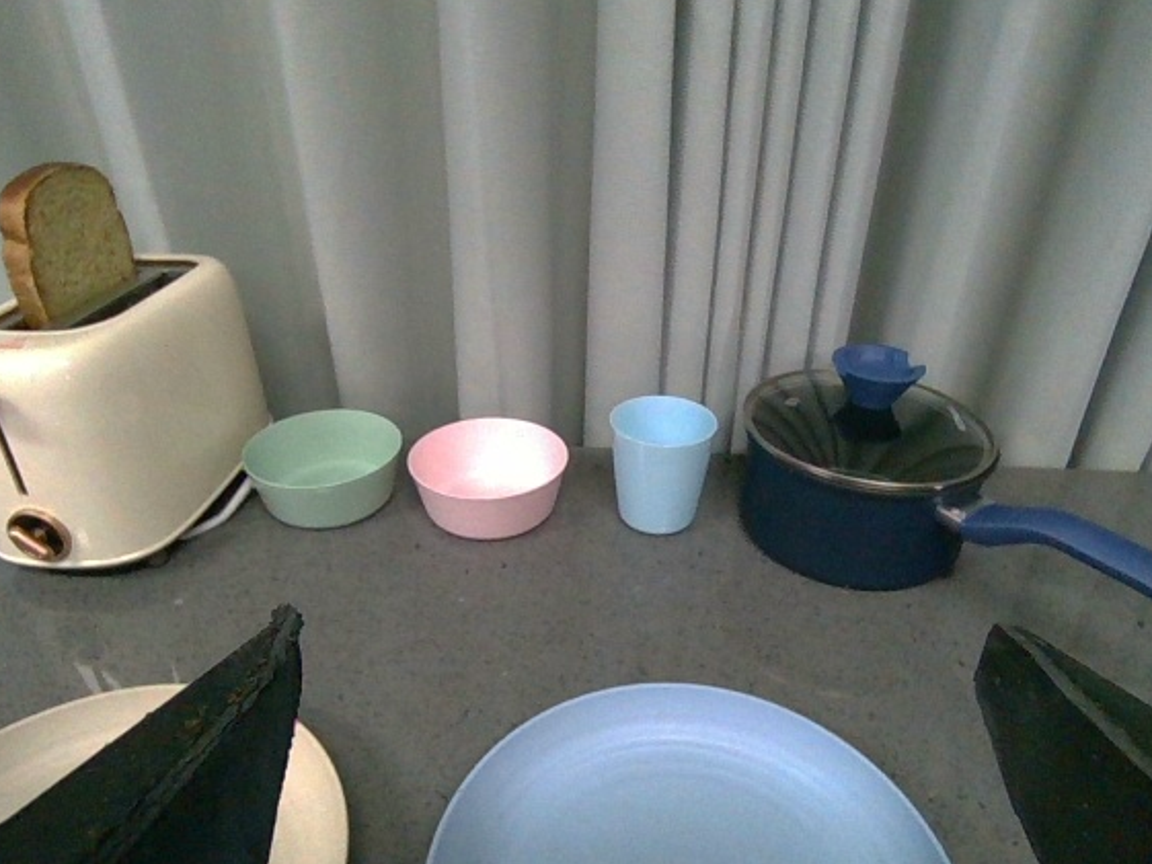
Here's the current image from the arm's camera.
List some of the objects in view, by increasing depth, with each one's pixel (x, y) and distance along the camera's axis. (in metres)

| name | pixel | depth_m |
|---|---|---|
| light blue cup | [662, 444] | 0.622 |
| pink bowl | [485, 477] | 0.649 |
| green bowl | [337, 466] | 0.664 |

